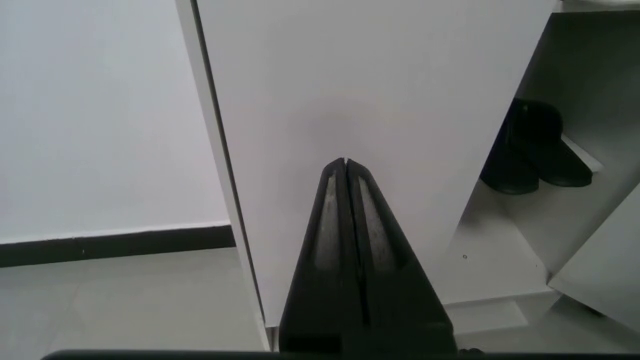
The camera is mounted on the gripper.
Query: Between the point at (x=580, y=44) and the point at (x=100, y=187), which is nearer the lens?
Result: point at (x=580, y=44)
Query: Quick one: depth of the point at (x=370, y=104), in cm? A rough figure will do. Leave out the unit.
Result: 27
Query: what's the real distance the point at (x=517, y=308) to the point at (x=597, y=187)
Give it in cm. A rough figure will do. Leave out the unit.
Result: 34
